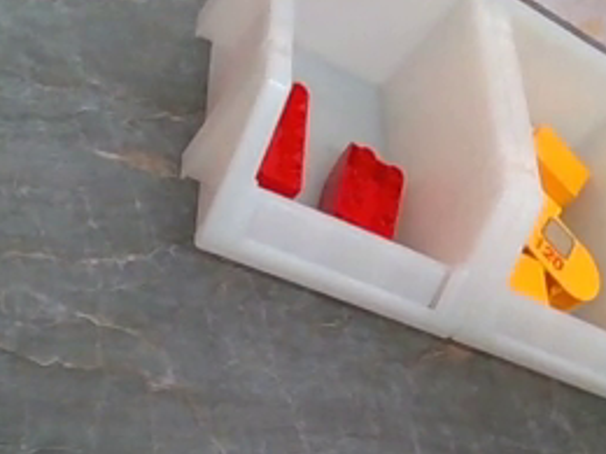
Is point (x=168, y=189) less than 6.9 inches away from where the picture was taken? Yes or no? -> No
At what distance from the camera does point (x=448, y=40) appear? -> About 18.1 inches
dist point (x=203, y=73) to point (x=471, y=243)? -> About 6.0 inches
Tell me the distance from the camera to point (x=203, y=73). -> About 17.4 inches
